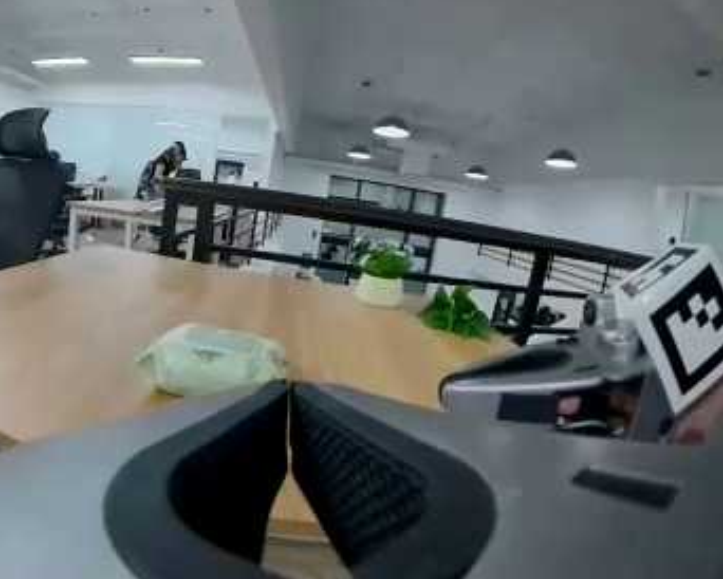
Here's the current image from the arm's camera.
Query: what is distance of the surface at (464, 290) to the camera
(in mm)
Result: 805 millimetres
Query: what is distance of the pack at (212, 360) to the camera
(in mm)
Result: 343 millimetres
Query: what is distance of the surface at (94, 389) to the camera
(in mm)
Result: 297 millimetres
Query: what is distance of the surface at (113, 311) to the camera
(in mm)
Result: 481 millimetres
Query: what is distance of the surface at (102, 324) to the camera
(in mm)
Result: 433 millimetres
